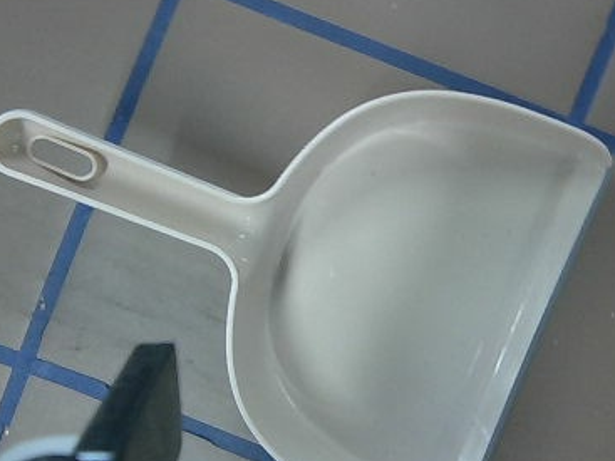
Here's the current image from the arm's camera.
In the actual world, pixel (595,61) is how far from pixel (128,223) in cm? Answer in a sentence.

It comes to 28.4 centimeters.

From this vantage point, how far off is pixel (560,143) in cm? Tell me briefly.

43.9 centimeters or so.

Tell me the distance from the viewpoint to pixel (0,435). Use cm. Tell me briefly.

Around 44.6 centimeters.

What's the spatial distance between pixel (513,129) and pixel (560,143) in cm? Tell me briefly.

2.8 centimeters

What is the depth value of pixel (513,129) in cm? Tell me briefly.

44.3 centimeters, roughly.

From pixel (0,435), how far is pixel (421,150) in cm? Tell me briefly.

~28.4 centimeters

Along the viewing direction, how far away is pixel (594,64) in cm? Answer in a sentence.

It's 43.5 centimeters away.

